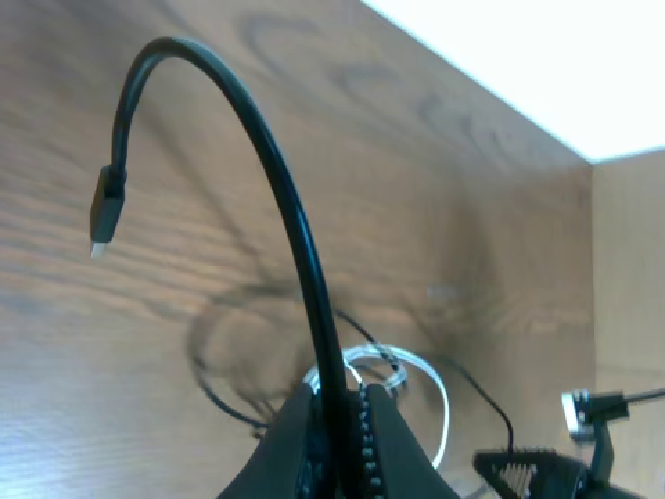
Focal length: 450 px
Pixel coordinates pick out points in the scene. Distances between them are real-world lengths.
Can you estimate how far pixel column 355, row 384 is from pixel column 603, row 140? No need to be exact. Reply in plain English. -> Around 68 cm.
From where this photo was taken, how far away is pixel column 439, row 185? No need to be exact. Reply in plain English. -> It's about 56 cm away.
What distance separates pixel column 597, row 354 from pixel column 439, row 185? No need to be exact. Reply in plain English. -> I get 56 cm.
Could you tell me how far apart pixel column 194, row 208 and pixel column 89, row 326 really are? No need to be exact. Reply in plain English. -> Estimated: 11 cm.
Of pixel column 355, row 384 and pixel column 597, row 354, which is a longer way from the camera? Reply in plain English. -> It's pixel column 597, row 354.
